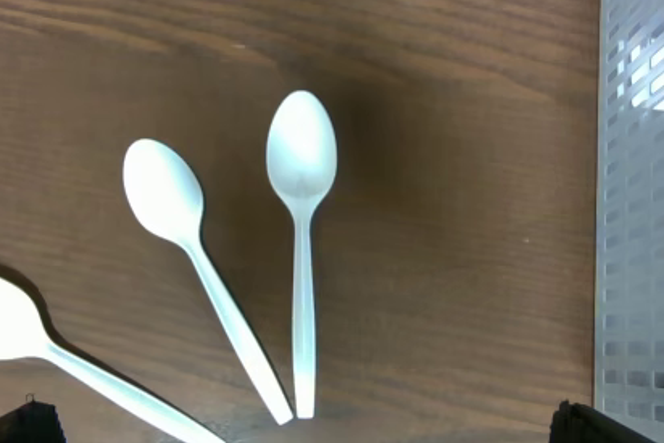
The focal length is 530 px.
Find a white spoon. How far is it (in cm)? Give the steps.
Position in the image: (302, 139)
Edges: (301, 92), (301, 418)
Apparent size = 418 - 92 = 326 px
Physical size ≈ 17.0 cm
Depth = focal length × physical size / apparent size = 530 × 17.0 / 326 = 27.6 cm
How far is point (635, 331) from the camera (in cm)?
23.4
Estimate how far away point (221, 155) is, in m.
0.286
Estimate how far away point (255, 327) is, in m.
0.268
